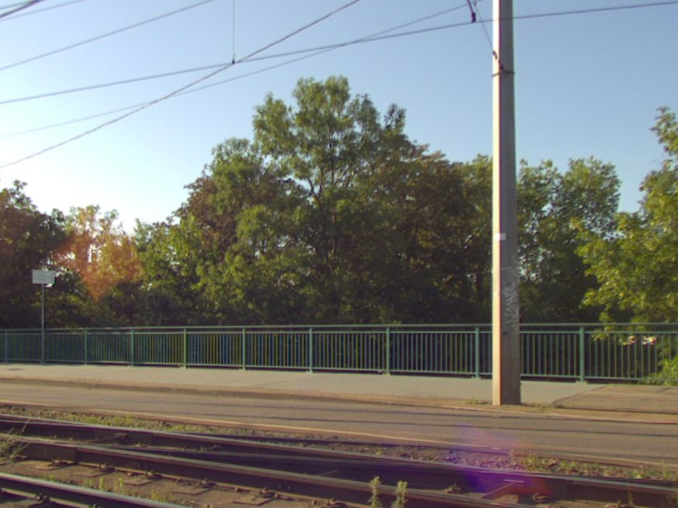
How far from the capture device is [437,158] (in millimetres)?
51463

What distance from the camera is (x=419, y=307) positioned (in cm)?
4193

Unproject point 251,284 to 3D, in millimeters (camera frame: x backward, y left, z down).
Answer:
(-36415, 3906, 1317)

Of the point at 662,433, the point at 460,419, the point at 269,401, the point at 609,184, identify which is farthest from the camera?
the point at 609,184

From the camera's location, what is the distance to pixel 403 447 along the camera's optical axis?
9.10 meters

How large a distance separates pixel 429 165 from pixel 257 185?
10.5 m

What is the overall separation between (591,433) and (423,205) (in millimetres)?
35754

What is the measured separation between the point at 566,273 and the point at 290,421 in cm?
3655

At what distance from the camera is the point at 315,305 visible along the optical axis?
131ft

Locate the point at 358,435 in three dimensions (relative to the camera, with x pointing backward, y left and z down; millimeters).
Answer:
(-9795, -224, 2100)

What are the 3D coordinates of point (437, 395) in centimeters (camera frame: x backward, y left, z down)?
(-1724, -197, 284)

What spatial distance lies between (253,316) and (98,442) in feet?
82.7

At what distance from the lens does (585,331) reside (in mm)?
19705

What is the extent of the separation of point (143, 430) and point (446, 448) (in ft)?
12.3

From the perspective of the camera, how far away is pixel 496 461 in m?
8.32

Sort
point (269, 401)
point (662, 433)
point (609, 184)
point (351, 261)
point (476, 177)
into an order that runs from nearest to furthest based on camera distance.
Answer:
point (662, 433), point (269, 401), point (351, 261), point (476, 177), point (609, 184)

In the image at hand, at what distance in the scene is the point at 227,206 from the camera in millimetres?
43559

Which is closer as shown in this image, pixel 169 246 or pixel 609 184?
pixel 169 246

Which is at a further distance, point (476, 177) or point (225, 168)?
point (476, 177)

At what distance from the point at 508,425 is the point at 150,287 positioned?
2997 centimetres

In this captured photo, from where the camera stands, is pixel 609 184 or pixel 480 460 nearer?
pixel 480 460

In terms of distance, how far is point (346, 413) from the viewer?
12.6m

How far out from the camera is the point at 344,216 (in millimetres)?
48046
